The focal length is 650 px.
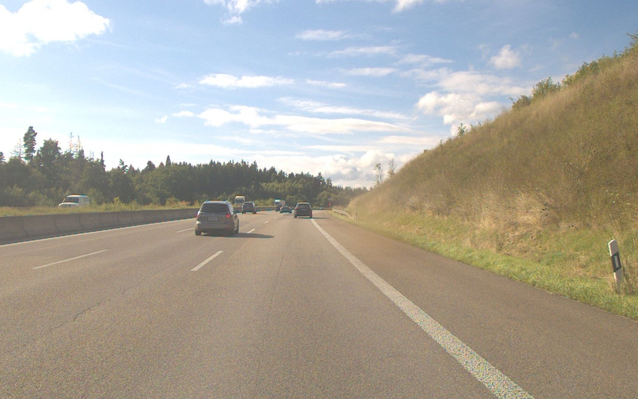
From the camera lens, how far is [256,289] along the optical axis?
11.5m

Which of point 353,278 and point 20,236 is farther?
point 20,236

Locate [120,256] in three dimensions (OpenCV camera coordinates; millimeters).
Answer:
(-5523, 1504, 17977)

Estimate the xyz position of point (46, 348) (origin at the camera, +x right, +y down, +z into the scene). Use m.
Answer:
(-2.87, 1.49, 6.78)

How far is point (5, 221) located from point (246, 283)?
50.9ft

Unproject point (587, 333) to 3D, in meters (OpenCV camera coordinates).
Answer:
(3.29, 1.56, 8.08)

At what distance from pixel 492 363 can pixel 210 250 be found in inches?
601

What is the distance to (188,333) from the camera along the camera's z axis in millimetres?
7692

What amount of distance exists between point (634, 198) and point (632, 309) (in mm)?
8348

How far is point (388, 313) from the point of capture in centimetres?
928

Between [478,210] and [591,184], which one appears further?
[478,210]

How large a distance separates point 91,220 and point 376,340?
29982 millimetres

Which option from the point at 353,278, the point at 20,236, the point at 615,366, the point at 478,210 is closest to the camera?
the point at 615,366

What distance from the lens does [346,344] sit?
7115 millimetres

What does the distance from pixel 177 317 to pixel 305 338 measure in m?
2.24

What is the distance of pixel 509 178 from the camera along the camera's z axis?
3162 cm

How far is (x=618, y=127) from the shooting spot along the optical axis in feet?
74.9

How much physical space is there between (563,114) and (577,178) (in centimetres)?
2033

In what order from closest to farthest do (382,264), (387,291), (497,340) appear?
1. (497,340)
2. (387,291)
3. (382,264)

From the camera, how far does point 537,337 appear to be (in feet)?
25.4

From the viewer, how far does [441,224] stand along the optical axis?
3455cm

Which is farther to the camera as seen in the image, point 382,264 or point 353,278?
point 382,264

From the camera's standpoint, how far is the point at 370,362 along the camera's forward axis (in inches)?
250
